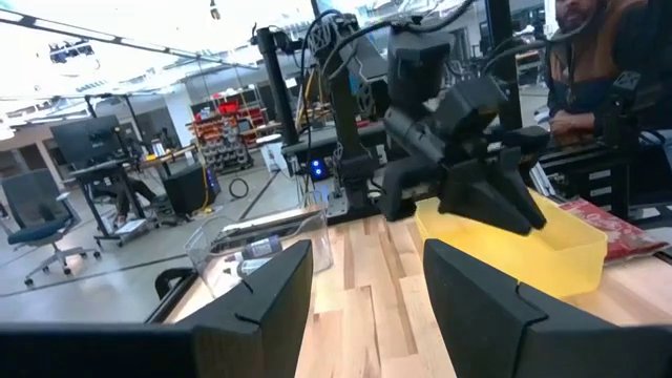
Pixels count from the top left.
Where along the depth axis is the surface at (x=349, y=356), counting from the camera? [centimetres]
around 39.6 cm
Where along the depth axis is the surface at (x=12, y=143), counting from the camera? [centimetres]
around 424.0 cm
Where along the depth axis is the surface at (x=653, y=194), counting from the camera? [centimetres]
around 117.4 cm
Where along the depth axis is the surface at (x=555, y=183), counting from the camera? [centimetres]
around 76.5 cm
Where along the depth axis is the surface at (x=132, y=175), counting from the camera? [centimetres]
around 462.3 cm
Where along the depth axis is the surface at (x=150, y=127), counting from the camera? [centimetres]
around 476.2 cm
